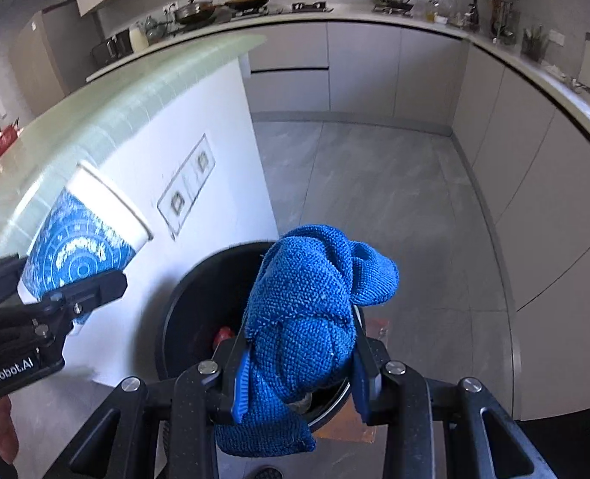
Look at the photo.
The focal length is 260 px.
(1) Guess how far the bunched blue cloth @ (309, 319) is from the lens. Use centimetres. Tell me briefly.
Solution: About 9 cm from the camera.
(2) Guess how far the bin @ (194, 297) is from the lens. Use centimetres. Tell me briefly.
Solution: About 31 cm from the camera.
(3) Guess how far the spot at (406, 260) is from the lens. Use centimetres. Tell me briefly.
Solution: About 101 cm from the camera.
(4) Guess how far the spot at (417, 80) is from the lens. Use centimetres. Tell me briefly.
Solution: About 126 cm from the camera.
(5) Guess how far the spot at (292, 302) is from the lens. Use centimetres. Tell me briefly.
Solution: About 9 cm from the camera.
